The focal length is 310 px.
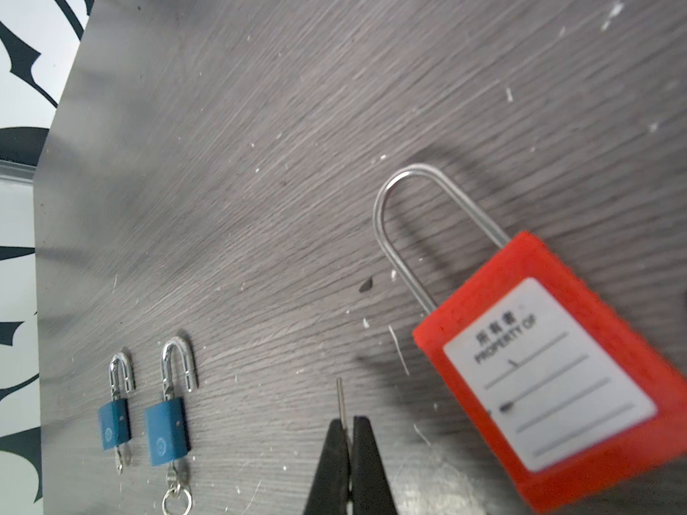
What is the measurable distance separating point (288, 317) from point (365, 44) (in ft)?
0.374

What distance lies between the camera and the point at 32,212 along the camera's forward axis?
2.201ft

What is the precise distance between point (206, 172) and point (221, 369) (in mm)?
115

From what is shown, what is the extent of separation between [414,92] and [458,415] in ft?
0.337

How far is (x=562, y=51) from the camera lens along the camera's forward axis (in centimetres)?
8.1

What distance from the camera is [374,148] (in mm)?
118

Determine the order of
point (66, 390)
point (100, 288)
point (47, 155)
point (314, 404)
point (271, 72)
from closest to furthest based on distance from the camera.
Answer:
1. point (314, 404)
2. point (271, 72)
3. point (100, 288)
4. point (66, 390)
5. point (47, 155)

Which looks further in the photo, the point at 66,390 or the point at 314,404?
the point at 66,390

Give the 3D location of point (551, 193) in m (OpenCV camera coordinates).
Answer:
(0.056, -0.016, 0.082)

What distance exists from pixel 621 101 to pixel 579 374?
0.063 metres

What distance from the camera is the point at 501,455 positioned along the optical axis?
69 millimetres

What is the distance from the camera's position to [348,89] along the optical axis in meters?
0.127

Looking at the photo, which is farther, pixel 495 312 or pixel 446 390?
pixel 446 390

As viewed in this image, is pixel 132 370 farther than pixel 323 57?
Yes

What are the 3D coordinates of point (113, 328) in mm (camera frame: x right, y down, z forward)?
(-224, 65, 303)

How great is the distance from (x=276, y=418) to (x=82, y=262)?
377 mm

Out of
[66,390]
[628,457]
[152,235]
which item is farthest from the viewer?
[66,390]

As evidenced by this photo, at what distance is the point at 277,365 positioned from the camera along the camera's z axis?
0.489 ft

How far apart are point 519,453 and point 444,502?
0.148 feet

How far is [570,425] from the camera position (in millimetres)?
61

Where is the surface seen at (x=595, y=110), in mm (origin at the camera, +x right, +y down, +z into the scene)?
(64, -35, 76)

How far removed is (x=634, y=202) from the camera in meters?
0.071

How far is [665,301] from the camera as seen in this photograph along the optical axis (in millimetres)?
67
